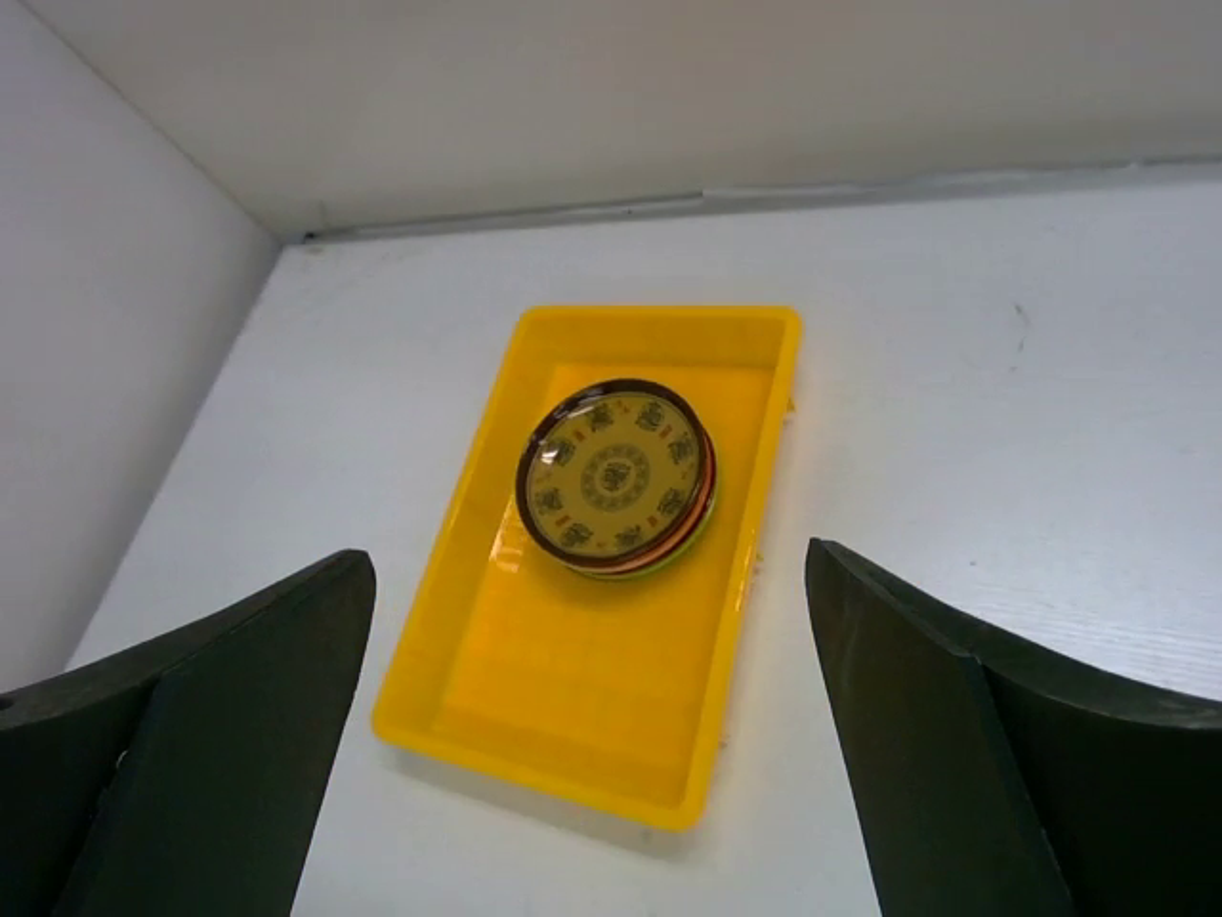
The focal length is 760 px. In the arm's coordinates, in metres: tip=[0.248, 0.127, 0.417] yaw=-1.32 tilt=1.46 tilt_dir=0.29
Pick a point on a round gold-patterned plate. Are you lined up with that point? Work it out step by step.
Round gold-patterned plate: at (613, 469)
Where the gripper would land if it went straight down: (830, 824)
Gap right in the image: about -0.114 m
Gap up in the image: about 0.245 m
Image right, in the arm's axes = (cos(yaw), sin(yaw)) = (cos(-1.32), sin(-1.32)) = (0.248, -0.969)
Image up, in the arm's axes = (-sin(yaw), cos(yaw)) = (0.969, 0.248)
Move = gap right * image right + gap up * image up = -0.114 * (0.248, -0.969) + 0.245 * (0.969, 0.248) = (0.209, 0.171) m
New position = tip + move = (0.248, 0.127) + (0.209, 0.171) = (0.457, 0.298) m
Distance to move = sqrt(0.209^2 + 0.171^2) = 0.270 m
Lined up (within 0.02 m)? 0.270 >= 0.02, so no
